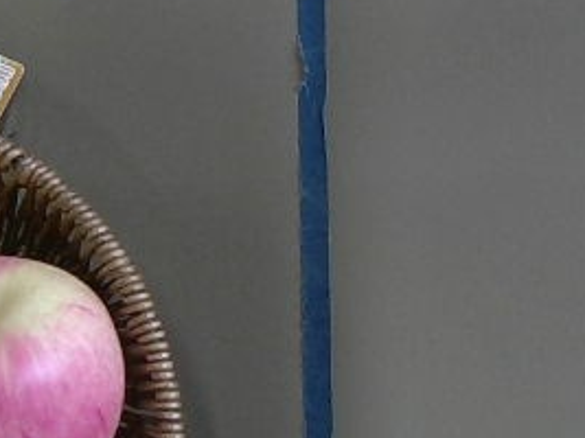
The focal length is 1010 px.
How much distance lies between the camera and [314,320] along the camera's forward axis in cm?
35.8

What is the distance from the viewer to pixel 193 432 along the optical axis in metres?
0.37

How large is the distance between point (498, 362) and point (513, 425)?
0.073ft

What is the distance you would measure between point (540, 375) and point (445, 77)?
10.8 centimetres

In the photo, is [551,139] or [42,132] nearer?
[551,139]

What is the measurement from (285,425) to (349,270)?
0.06m

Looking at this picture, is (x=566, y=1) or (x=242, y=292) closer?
(x=566, y=1)

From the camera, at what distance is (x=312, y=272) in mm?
358

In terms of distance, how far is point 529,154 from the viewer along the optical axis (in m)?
0.34

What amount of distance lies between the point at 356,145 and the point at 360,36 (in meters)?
0.04

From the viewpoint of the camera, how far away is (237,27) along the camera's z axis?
14.29 inches

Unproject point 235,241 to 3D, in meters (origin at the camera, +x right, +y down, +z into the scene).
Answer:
(-0.020, 0.008, 0.364)

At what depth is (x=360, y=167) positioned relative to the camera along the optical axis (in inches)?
13.97

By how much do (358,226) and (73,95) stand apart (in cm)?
11.3

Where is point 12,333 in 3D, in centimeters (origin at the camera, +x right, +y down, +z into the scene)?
(-7.8, 3.2, 30.1)

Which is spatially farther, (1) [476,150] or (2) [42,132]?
(2) [42,132]

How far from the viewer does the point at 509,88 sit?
0.34 metres

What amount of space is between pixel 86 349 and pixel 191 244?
71mm

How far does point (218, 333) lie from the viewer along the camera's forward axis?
14.39 inches

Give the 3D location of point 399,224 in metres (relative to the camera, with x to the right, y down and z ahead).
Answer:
(0.037, 0.002, 0.352)

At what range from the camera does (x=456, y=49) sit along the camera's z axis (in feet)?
1.14
